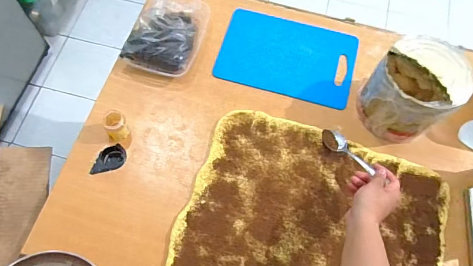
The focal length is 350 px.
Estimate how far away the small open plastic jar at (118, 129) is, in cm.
68.7
